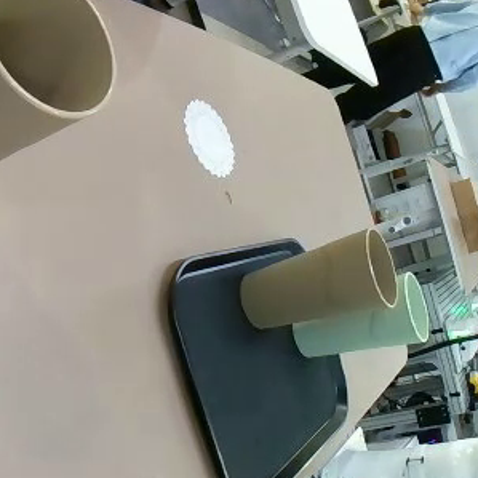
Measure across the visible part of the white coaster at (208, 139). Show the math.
Actual size ≈ 10.1 cm
Edges: (193, 101), (226, 178)
Size in the image = sqrt((226 - 193)^2 + (178 - 101)^2) = 84 px
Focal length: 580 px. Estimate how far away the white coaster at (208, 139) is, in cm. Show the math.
Distance from the camera = focal length * actual size / size in the image = 580 * 10.1 / 84 = 69.7 cm
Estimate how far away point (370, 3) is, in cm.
380.8
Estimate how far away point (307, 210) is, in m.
0.878
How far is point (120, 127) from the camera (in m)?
0.514
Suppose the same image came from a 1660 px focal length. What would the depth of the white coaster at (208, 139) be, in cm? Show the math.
Distance from the camera = focal length * actual size / size in the image = 1660 * 10.1 / 84 = 199.6 cm
